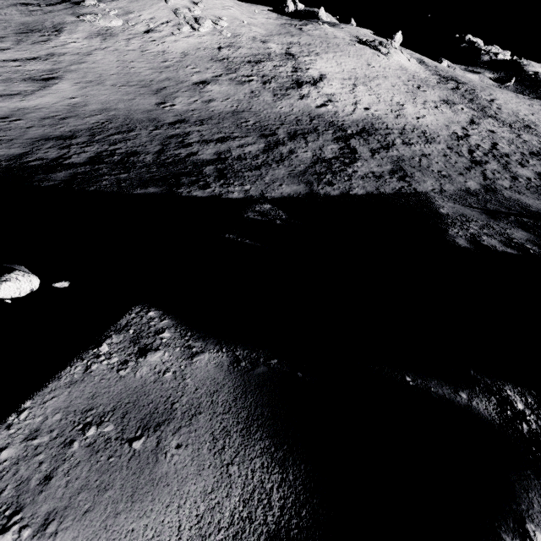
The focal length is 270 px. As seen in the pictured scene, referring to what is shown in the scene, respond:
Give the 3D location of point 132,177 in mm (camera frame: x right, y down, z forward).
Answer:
(-3986, -2669, 7801)

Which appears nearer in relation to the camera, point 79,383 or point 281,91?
point 79,383

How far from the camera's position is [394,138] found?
1466 centimetres

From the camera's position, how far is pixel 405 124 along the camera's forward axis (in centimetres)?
1736

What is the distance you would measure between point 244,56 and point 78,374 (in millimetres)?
27529

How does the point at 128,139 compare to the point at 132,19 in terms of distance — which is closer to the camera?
the point at 128,139

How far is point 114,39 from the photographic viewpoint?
19844mm

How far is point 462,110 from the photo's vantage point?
2416 cm

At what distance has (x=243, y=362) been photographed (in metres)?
1.65

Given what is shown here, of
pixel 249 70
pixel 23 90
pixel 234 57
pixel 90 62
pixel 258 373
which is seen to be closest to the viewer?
pixel 258 373

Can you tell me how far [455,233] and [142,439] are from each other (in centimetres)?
623

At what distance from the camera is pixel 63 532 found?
2.74 feet

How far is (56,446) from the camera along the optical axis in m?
1.04

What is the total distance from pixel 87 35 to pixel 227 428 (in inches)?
1129

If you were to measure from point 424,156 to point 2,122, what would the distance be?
17919mm

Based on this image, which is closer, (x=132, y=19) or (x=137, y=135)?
(x=137, y=135)

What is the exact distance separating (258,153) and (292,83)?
1265cm

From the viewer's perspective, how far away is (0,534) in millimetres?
802

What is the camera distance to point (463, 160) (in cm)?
1330

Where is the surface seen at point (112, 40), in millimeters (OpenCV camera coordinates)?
(-11492, -16792, 19719)

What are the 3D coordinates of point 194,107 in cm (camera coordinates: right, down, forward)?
(-401, -862, 1433)

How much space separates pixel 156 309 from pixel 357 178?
31.0 feet

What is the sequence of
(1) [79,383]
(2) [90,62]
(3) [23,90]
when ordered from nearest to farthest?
(1) [79,383], (3) [23,90], (2) [90,62]
